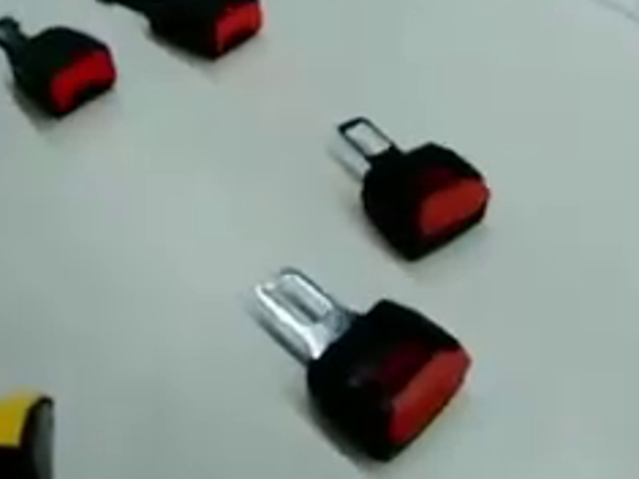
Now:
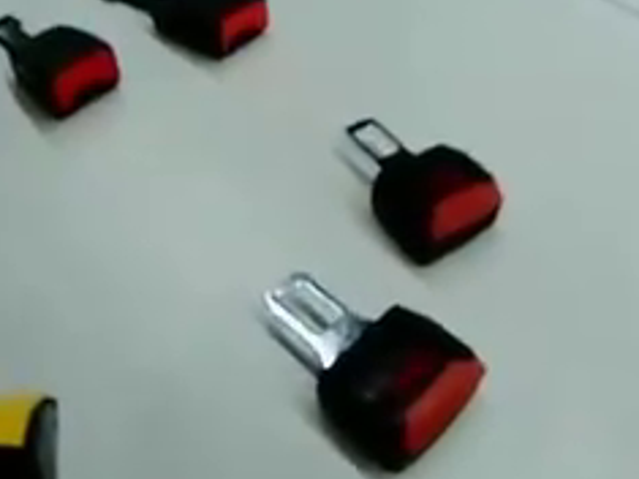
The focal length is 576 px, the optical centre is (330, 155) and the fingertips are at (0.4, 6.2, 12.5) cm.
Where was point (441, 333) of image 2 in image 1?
[429, 326]
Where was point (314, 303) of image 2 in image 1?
[303, 296]
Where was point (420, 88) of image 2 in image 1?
[411, 83]
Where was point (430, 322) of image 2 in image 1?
[418, 315]
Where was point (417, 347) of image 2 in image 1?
[405, 339]
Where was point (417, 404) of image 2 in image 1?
[404, 393]
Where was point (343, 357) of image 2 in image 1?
[332, 349]
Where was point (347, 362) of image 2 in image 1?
[336, 353]
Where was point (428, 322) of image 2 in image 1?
[416, 315]
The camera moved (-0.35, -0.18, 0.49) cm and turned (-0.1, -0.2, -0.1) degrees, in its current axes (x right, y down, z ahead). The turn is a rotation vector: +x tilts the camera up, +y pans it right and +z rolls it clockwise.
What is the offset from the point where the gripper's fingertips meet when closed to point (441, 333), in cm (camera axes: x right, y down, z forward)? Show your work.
In image 1: (429, 326)
Lens distortion: too large to triangulate
Depth by eye ≈ 20.2 cm
Right of the camera ≈ 4.1 cm
Down from the camera ≈ 6.6 cm
From the fingertips = (right, down, depth) - fingertips = (4.1, 6.6, 20.2) - (0.4, 6.2, 12.5) = (3.7, 0.4, 7.7) cm
Between the fingers? no
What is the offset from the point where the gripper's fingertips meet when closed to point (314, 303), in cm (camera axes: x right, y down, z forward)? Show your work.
In image 1: (303, 296)
Lens distortion: small
Corrected for the turn = (303, 296) rotated by (0.1, 0.2, 0.1) degrees = (305, 295)
Shift in x = 305 - 314 = -9 px, too small to triangulate
Depth by eye ≈ 23.8 cm
Right of the camera ≈ -0.7 cm
Down from the camera ≈ 6.3 cm
From the fingertips = (right, down, depth) - fingertips = (-0.7, 6.3, 23.8) - (0.4, 6.2, 12.5) = (-1.1, 0.1, 11.3) cm
Between the fingers? no
